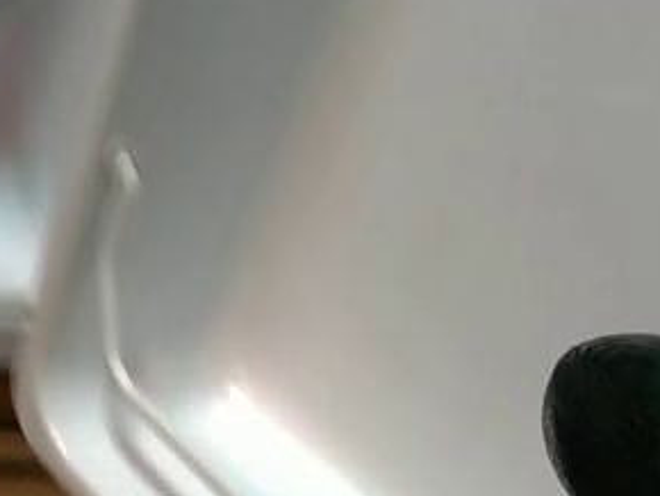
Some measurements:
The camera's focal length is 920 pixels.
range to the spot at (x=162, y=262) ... 9.8 inches
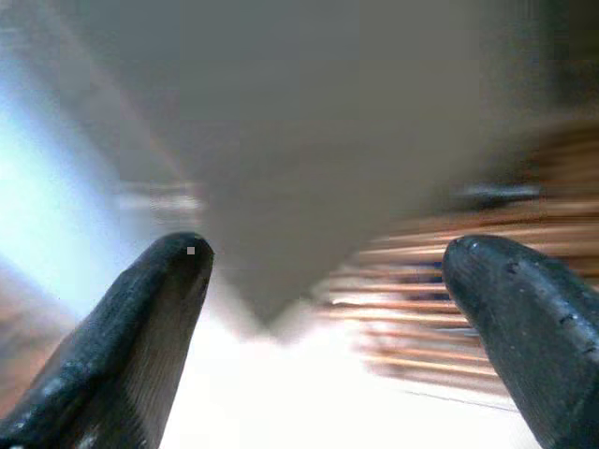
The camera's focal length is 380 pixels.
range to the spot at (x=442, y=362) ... 33.4 inches
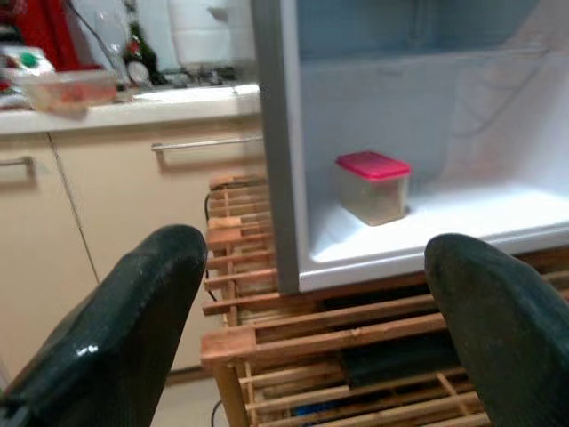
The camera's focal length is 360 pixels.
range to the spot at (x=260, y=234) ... 20.8 inches
